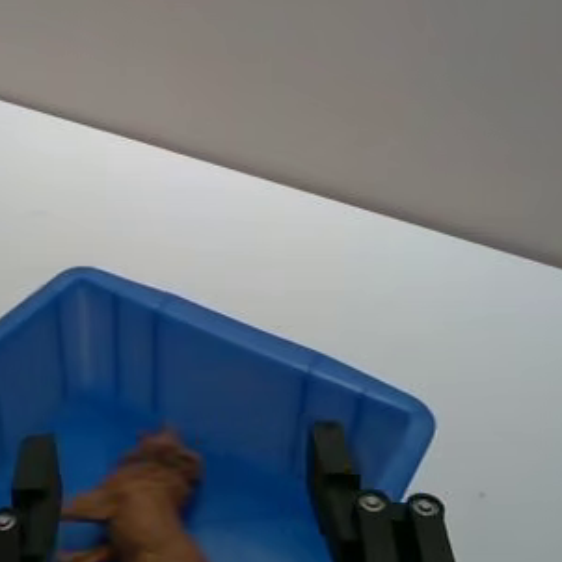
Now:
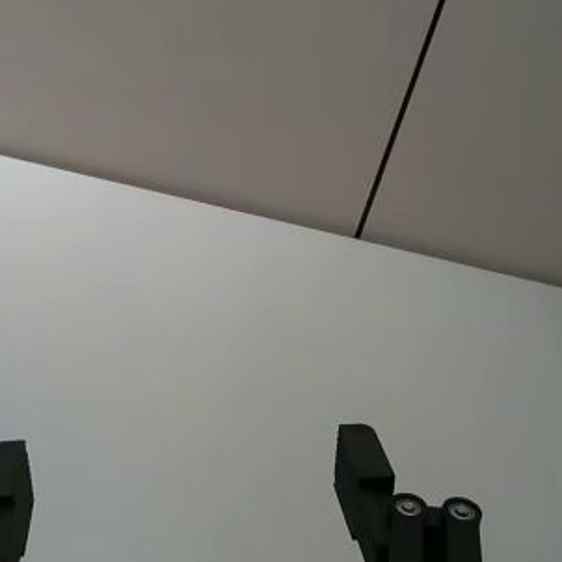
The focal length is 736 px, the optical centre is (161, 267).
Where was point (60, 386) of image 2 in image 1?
[480, 514]
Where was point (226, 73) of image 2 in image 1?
out of view
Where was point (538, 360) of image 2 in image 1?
out of view
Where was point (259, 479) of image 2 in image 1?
out of view
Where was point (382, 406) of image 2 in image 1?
out of view
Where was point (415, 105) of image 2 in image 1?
out of view
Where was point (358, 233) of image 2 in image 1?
out of view
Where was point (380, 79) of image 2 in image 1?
out of view
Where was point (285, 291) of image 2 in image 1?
out of view
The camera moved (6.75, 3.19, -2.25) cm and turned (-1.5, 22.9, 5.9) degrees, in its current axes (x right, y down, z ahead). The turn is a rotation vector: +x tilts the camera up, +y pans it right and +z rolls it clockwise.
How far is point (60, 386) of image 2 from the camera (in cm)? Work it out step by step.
Match in image 1: (480, 514)
Lens distortion: small
With the camera's turn undone = (480, 514) rotated by (1.5, -22.9, -5.9) degrees = (187, 456)
Disparity in x = 187 - 60 = 127 px
Pixels from centre = 187 - 161 = 26 px
Depth = (focal length * move right - pixels from centre * move ahead) / disparity = (736 * 6.75 - 26 * (-2.25)) / 127 = (4968 - (-58.5)) / 127 = 5026.5 / 127 = 39.6 cm
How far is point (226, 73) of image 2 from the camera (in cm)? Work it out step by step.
Match in image 1: out of view, so can't triangulate
Depth: about 52.5 cm
